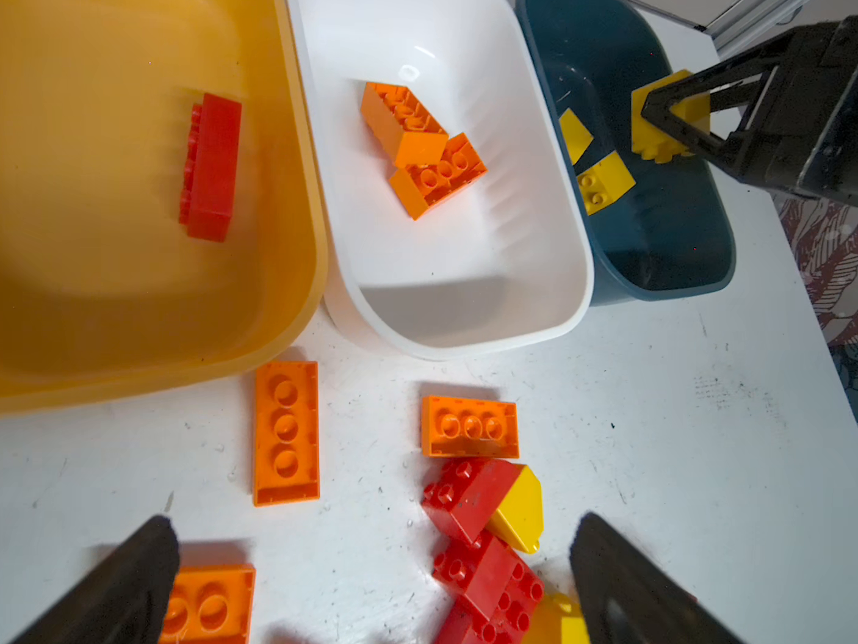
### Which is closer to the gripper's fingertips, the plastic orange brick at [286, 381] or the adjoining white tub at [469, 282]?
plastic orange brick

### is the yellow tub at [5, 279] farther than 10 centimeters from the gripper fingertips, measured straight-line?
yes

